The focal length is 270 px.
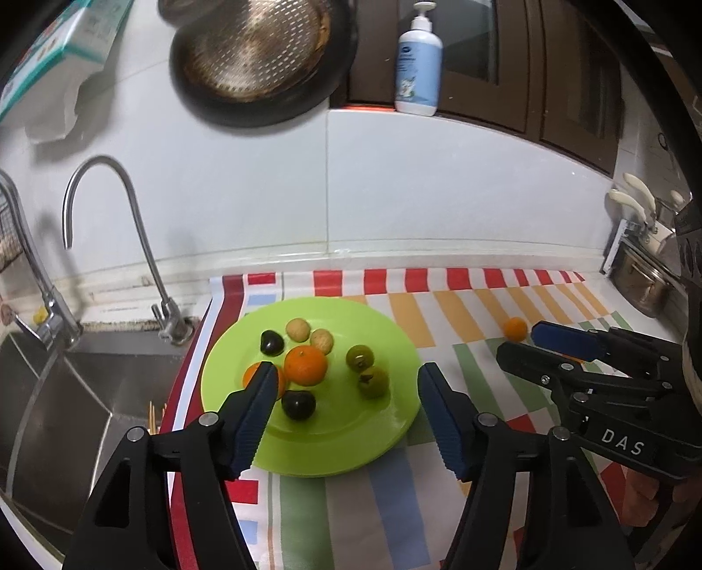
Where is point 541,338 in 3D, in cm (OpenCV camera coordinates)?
(13.3, 2.8, 14.8)

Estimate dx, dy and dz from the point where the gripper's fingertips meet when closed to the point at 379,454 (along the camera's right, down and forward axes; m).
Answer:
(0.025, 0.086, 0.052)

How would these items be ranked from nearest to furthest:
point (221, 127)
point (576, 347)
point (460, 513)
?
point (576, 347)
point (460, 513)
point (221, 127)

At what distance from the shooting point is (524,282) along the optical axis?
1.359ft

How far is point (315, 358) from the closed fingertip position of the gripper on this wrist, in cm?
12.0

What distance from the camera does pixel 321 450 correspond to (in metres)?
0.190

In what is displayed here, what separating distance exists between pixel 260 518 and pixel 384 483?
10.3 centimetres

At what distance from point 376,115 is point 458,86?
7.24 inches

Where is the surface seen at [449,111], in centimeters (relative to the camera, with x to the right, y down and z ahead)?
(16.2, -29.7, 33.2)

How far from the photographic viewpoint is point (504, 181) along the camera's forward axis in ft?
1.134

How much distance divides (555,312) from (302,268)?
416 millimetres

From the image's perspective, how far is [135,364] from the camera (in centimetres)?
27.7

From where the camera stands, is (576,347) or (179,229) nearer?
(576,347)

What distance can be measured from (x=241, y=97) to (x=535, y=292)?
0.524m

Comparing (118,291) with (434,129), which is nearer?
(434,129)

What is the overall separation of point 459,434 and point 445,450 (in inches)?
0.46

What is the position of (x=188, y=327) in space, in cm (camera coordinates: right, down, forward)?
(-22.2, 4.2, 32.7)

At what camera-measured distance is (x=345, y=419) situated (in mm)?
221

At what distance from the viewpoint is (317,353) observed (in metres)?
0.249

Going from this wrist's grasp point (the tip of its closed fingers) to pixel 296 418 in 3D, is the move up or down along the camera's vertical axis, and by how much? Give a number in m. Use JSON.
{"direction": "down", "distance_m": 0.068}

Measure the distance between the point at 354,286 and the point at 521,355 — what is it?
0.930ft

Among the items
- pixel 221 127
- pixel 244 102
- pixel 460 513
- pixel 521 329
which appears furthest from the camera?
pixel 521 329

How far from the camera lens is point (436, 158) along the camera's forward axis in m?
0.319

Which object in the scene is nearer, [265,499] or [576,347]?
[576,347]

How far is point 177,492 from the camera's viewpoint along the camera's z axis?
0.149 metres

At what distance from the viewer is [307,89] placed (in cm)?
22.5

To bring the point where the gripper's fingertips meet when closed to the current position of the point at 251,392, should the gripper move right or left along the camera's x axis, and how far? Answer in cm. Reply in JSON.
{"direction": "left", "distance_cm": 3.6}
